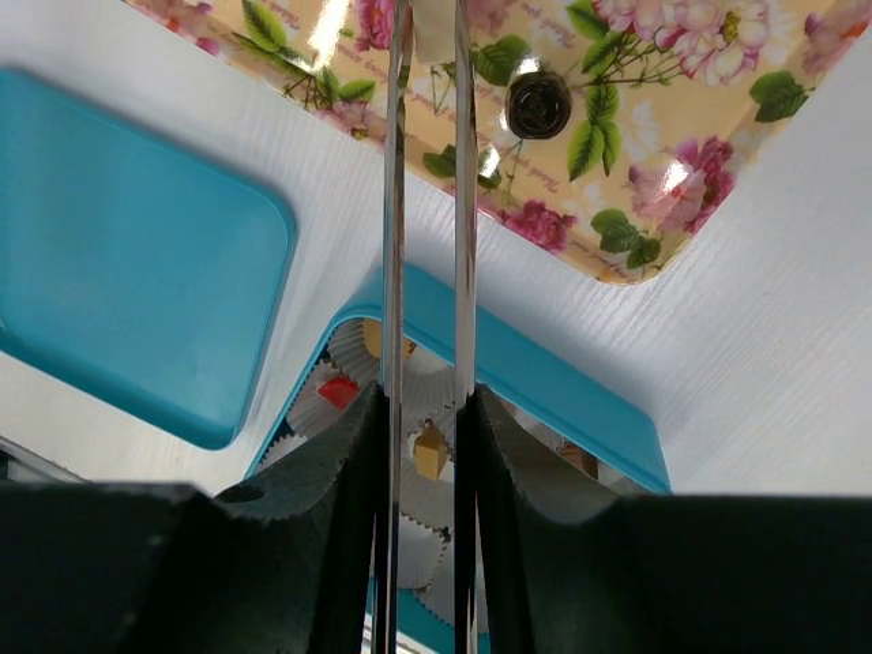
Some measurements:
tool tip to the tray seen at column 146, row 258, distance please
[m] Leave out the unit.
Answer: 0.237
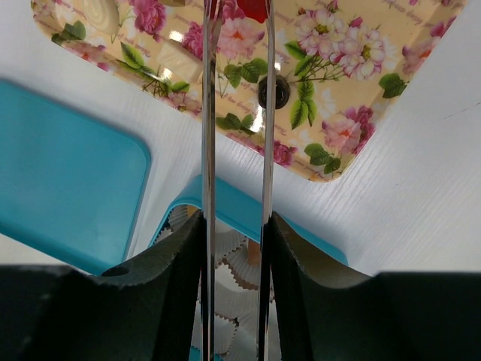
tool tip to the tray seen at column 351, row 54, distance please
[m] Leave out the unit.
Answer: 0.163
